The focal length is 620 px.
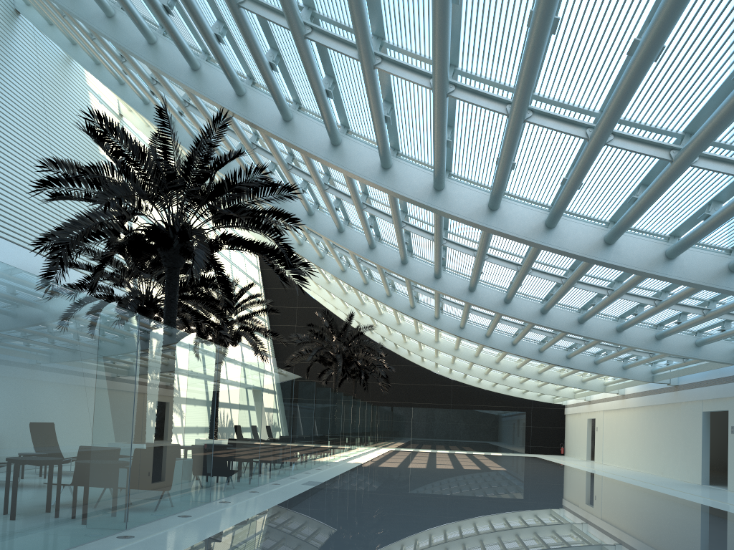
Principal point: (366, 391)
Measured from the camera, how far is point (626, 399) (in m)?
27.0

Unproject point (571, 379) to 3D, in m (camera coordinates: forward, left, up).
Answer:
(27.63, -9.05, 0.50)

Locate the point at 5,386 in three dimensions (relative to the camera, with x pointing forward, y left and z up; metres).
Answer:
(5.37, 3.11, 0.04)

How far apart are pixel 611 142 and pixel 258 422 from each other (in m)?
8.54

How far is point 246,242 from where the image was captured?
1125 cm

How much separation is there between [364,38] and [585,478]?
660 inches

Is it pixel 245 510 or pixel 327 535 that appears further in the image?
pixel 245 510

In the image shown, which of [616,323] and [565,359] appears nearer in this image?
[616,323]

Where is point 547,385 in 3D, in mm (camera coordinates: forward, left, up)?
(33657, -9709, 299)

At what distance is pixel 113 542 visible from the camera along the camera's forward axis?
270 inches

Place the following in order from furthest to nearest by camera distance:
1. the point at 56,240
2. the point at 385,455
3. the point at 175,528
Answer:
the point at 385,455
the point at 56,240
the point at 175,528

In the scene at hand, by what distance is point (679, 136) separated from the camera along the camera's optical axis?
23.2 ft

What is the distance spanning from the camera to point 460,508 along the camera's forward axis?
11464 millimetres

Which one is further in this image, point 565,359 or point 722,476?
point 722,476

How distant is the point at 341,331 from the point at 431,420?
12327 mm

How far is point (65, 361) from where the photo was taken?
6225 mm

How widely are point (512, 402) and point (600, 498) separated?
26455 millimetres

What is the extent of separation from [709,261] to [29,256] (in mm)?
15917

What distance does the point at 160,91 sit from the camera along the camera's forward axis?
14729 mm

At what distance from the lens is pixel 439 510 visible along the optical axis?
36.2 feet

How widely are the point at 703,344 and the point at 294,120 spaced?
11.0 metres

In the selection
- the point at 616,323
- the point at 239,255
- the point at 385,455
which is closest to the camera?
the point at 616,323

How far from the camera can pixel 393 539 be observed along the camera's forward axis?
7.99 metres
